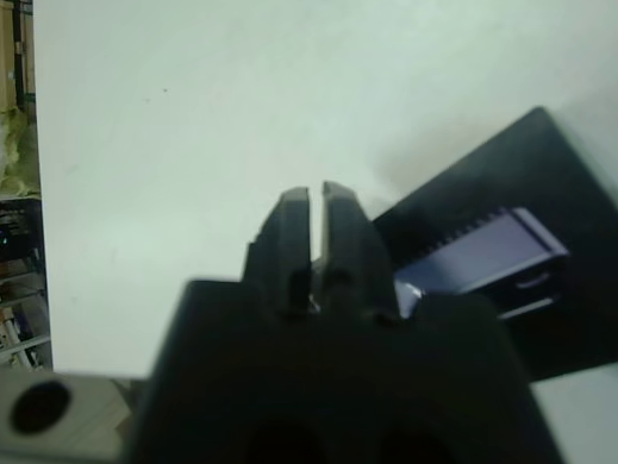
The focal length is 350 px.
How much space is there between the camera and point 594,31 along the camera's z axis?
79mm

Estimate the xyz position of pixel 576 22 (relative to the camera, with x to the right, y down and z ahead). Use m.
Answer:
(0.064, -0.051, 0.081)

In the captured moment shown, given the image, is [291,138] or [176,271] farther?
[176,271]

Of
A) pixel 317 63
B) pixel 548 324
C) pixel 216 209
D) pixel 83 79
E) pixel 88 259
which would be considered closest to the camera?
pixel 548 324

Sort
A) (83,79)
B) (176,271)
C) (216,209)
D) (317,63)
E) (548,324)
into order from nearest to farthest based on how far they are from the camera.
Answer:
(548,324), (317,63), (216,209), (176,271), (83,79)

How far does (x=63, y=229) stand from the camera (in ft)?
1.282

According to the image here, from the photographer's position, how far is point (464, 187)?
8.0 cm

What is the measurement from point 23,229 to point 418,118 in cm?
398.4

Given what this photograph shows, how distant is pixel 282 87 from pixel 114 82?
0.168 meters

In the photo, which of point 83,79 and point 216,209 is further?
point 83,79

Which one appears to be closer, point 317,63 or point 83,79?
point 317,63

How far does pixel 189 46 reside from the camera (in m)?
0.182

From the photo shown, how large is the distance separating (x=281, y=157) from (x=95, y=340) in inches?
13.99

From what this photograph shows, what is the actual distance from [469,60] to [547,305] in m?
0.069

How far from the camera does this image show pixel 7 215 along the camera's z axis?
3040 mm

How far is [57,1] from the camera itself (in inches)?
11.53

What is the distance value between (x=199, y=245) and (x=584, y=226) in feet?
0.616

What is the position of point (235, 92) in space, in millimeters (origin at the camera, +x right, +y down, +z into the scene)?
(-35, -67, 165)

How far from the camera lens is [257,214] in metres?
0.171

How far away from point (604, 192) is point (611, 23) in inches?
1.75

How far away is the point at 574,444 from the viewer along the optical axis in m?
0.100

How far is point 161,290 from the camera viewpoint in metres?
0.257

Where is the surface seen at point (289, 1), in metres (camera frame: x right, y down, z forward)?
(-0.007, -0.090, 0.134)
